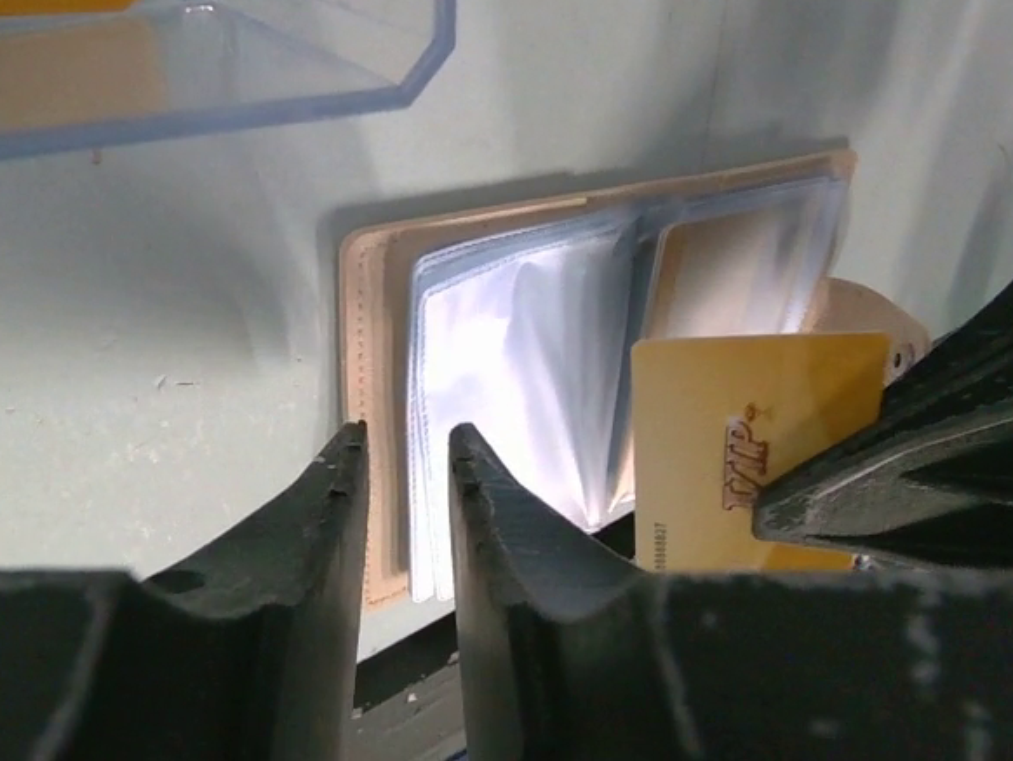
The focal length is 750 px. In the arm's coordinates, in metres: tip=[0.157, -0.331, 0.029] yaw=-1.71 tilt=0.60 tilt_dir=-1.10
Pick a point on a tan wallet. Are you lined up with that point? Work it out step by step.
Tan wallet: pixel (385, 249)
Where the gripper would land if it went straight down: (360, 391)
Gap right in the picture ≈ 0.008 m
Gap up in the picture ≈ 0.032 m
Picture right, in the arm's axes = (cos(yaw), sin(yaw)) = (cos(-1.71), sin(-1.71)) = (-0.139, -0.990)
Picture up, in the arm's axes = (-sin(yaw), cos(yaw)) = (0.990, -0.139)
Move = gap right * picture right + gap up * picture up = 0.008 * (-0.139, -0.990) + 0.032 * (0.990, -0.139) = (0.031, -0.012) m
Goal = tip + move = (0.157, -0.331) + (0.031, -0.012) = (0.188, -0.343) m
Distance to move = sqrt(0.031^2 + (-0.012)^2) = 0.033 m
Lined up (within 0.02 m)? 0.033 >= 0.02, so no
